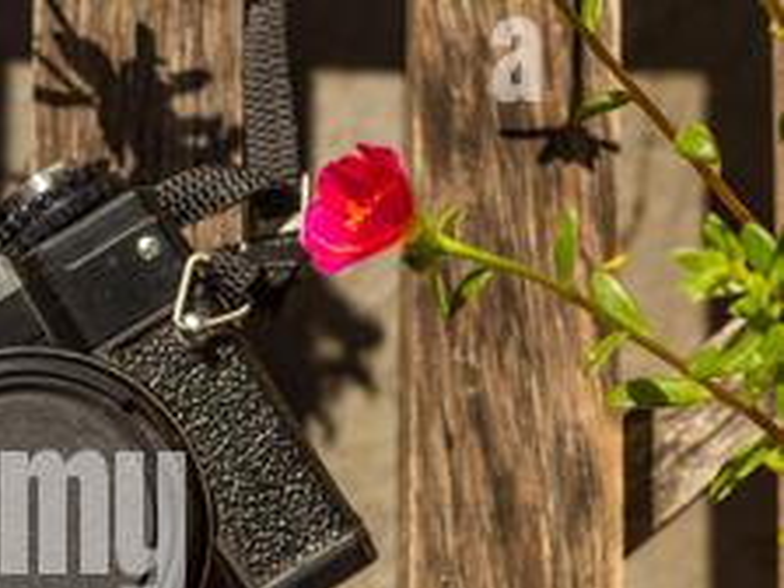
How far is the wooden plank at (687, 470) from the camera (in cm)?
84.1
